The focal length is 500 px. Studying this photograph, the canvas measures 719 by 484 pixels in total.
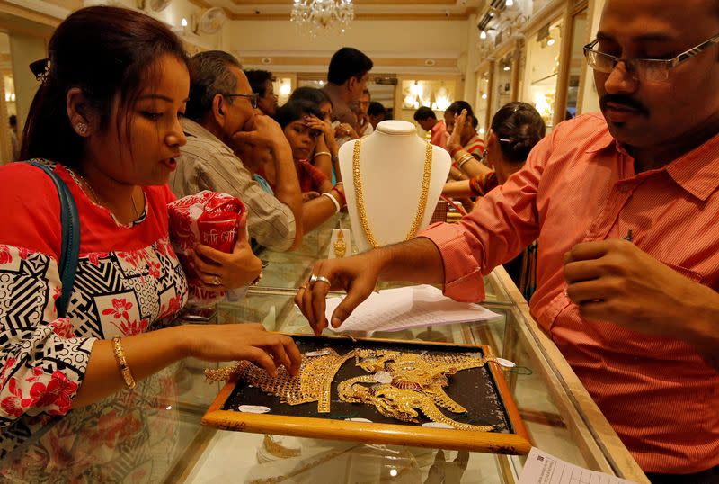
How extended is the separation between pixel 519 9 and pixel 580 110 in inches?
105

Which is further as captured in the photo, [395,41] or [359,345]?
[395,41]

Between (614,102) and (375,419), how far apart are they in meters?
0.76

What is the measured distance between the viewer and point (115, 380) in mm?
762

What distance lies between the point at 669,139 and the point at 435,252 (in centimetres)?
58

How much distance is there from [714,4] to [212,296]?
1.18 metres

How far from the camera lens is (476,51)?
9.77 m

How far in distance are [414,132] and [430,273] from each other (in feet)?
2.88

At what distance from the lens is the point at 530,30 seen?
5742mm

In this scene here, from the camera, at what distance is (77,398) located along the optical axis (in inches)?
29.3

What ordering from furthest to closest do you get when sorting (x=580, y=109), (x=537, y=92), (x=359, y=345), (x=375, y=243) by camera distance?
(x=537, y=92)
(x=580, y=109)
(x=375, y=243)
(x=359, y=345)

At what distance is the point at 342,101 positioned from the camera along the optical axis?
361 centimetres

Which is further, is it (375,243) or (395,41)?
(395,41)

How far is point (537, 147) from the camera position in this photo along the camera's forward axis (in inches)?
54.4

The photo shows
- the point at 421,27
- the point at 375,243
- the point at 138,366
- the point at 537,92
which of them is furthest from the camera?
the point at 421,27

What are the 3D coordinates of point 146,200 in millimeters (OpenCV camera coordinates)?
(-485, -95, 1129)

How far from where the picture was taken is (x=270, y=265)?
177cm

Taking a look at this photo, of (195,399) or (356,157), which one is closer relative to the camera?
(195,399)

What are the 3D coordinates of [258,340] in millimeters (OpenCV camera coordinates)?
(-173, 169, 851)

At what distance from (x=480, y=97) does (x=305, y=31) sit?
13.3ft

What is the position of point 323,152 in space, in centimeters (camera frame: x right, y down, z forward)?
(-21, -54, 298)

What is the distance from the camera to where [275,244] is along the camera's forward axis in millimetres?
1892

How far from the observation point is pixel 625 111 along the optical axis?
0.97 metres
